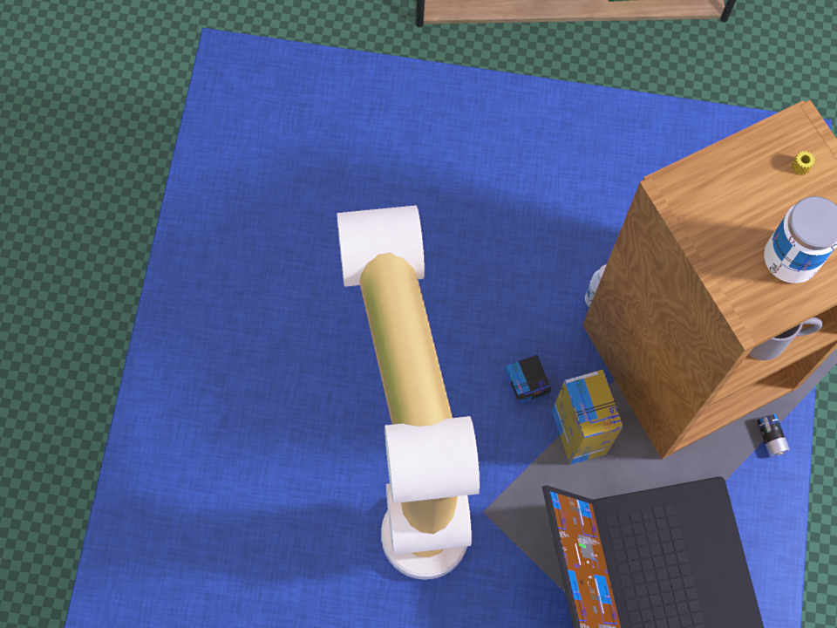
Need depth of the box at (587, 417) from the camera. Answer in m. Tell me briefly.
Maybe 2.17 m.
Which is the closer of the two, the gear at (803, 162) or point (431, 248)? Tell me briefly.
The gear at (803, 162), it seems.
Which is nearer in depth, point (683, 72) or point (717, 499)? Tell me briefly.
Looks like point (717, 499).
What distance separates the battery at (772, 435) from the camera? Answer in m. Tell me briefly.
2.31 m.
